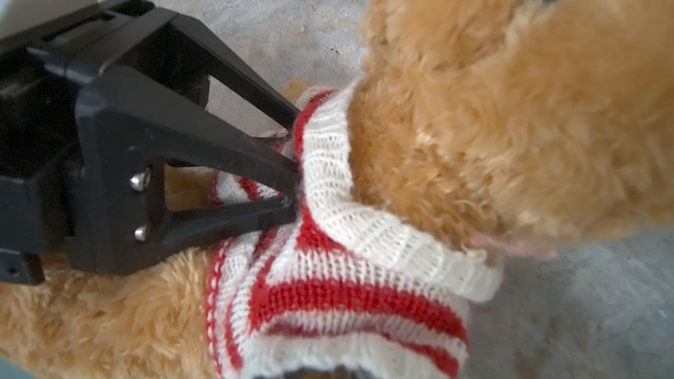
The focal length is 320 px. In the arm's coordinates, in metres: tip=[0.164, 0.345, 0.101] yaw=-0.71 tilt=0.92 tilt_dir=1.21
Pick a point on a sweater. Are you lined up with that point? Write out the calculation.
Sweater: at (337, 284)
Where the gripper would land if it went straight down: (382, 328)
Error right in the image: about 0.014 m (as if seen from straight overhead; perspective puts the point's pixel left of the landing spot)
Error up in the image: about 0.016 m
Image right, in the arm's axes = (cos(yaw), sin(yaw)) = (cos(-0.71), sin(-0.71)) = (0.758, -0.652)
Image up, in the arm's axes = (-sin(yaw), cos(yaw)) = (0.652, 0.758)
Move = error right * image right + error up * image up = 0.014 * (0.758, -0.652) + 0.016 * (0.652, 0.758) = (0.021, 0.003) m
New position = tip + move = (0.164, 0.345) + (0.021, 0.003) = (0.185, 0.348) m
Length of the move = sqrt(0.021^2 + 0.003^2) = 0.021 m
Lined up (within 0.02 m)? 0.021 >= 0.02, so no
